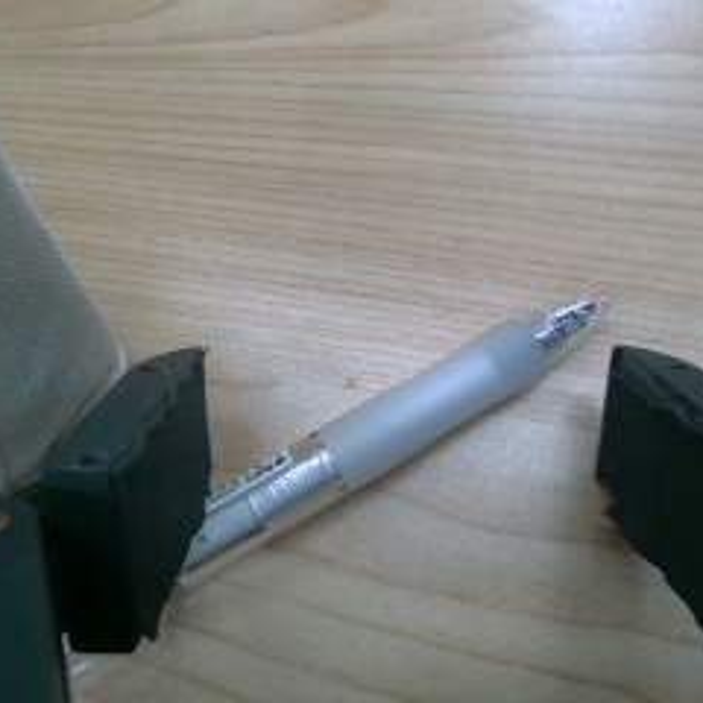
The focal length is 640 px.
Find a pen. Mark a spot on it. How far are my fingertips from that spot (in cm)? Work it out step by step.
Where the fingertips would meet: pixel (403, 388), depth ≈ 11.2 cm
Pen: pixel (379, 434), depth ≈ 10.5 cm
Ahead = object depth - fingertip depth = 10.5 - 11.2 = -0.7 cm
Right of the fingertips ≈ -0.4 cm
Down from the fingertips ≈ 0.7 cm
Straight-line distance = √(ahead² + right² + down²) = √((-0.7)² + (-0.4)² + 0.7²) = 1.1 cm
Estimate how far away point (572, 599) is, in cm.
9.9
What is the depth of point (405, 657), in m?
0.098
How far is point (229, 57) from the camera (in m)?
0.146
